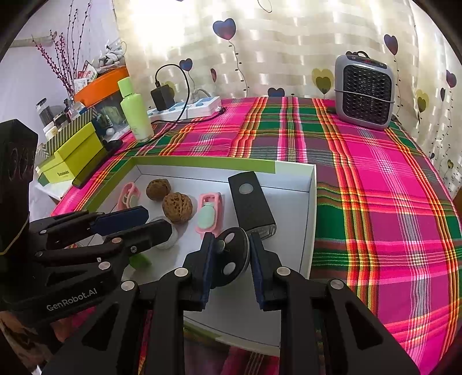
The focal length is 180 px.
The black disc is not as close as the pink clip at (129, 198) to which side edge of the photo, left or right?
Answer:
Left
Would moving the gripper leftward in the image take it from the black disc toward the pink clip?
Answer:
Yes
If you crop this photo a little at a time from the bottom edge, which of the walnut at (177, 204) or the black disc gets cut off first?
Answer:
The black disc
